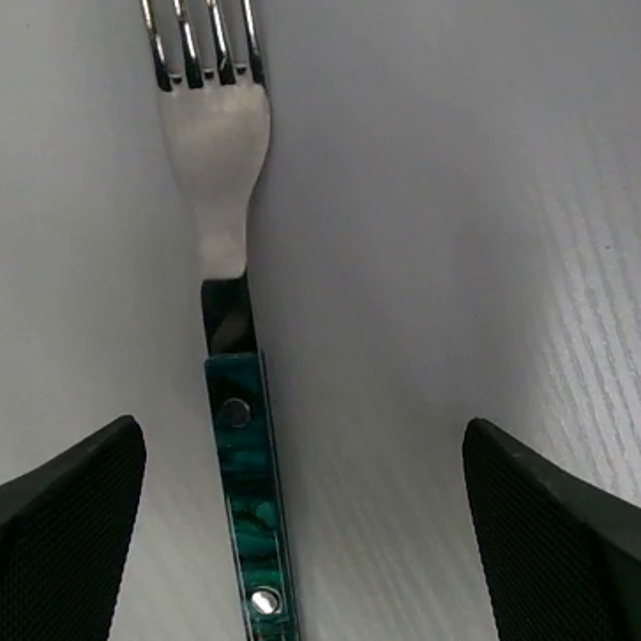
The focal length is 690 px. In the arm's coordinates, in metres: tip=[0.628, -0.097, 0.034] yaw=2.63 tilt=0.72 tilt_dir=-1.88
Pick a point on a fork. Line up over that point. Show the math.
Fork: at (230, 362)
Going straight down, the gripper lands at: (309, 413)
Gap right in the image ≈ -0.014 m
Gap up in the image ≈ 0.014 m
Image right, in the arm's axes = (cos(yaw), sin(yaw)) = (cos(2.63), sin(2.63)) = (-0.872, 0.490)
Image up, in the arm's axes = (-sin(yaw), cos(yaw)) = (-0.490, -0.872)
Move = gap right · image right + gap up · image up = -0.014 · (-0.872, 0.490) + 0.014 · (-0.490, -0.872) = (0.005, -0.019) m
Target = tip + move = (0.628, -0.097) + (0.005, -0.019) = (0.633, -0.116) m
Distance to move = √(0.005² + (-0.019)²) = 0.01965 m
Already lined up (within 0.02 m)? 0.01965 < 0.02, so yes
